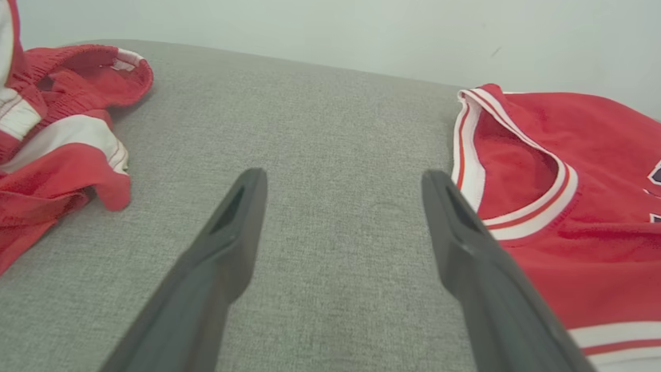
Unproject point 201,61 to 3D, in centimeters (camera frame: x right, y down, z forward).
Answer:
(-13.5, -13.1, 39.6)

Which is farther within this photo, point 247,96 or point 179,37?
point 179,37

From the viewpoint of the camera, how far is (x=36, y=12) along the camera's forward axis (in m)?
0.579

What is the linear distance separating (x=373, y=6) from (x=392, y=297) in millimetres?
490

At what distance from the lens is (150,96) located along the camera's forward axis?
1.049 ft

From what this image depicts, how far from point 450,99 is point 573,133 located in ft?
0.415

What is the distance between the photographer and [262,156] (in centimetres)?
27.0

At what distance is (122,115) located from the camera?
0.292 m

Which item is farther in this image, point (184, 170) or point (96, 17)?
point (96, 17)

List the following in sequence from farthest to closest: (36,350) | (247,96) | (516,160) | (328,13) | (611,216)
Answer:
1. (328,13)
2. (247,96)
3. (516,160)
4. (611,216)
5. (36,350)

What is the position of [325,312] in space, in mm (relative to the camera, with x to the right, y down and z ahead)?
(-3, 62, 191)

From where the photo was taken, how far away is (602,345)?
7.28 inches

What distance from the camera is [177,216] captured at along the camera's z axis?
22.2 cm

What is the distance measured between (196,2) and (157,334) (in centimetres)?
61.2

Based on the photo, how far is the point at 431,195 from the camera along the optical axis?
100mm

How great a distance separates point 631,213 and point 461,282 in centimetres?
23.5

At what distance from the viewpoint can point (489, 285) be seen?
0.239 feet

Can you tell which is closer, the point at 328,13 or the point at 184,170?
the point at 184,170

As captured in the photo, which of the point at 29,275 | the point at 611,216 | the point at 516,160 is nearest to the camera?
the point at 29,275

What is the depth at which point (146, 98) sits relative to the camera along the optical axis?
1.040ft

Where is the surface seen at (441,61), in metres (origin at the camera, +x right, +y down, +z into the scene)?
(0.180, -0.201, 0.612)

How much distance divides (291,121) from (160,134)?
0.099 metres

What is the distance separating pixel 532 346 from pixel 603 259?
20.3 centimetres
